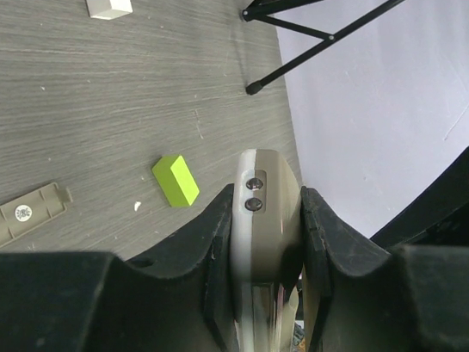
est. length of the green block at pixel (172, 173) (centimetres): 5.7
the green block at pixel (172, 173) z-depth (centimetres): 36.9
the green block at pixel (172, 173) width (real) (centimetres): 3.3
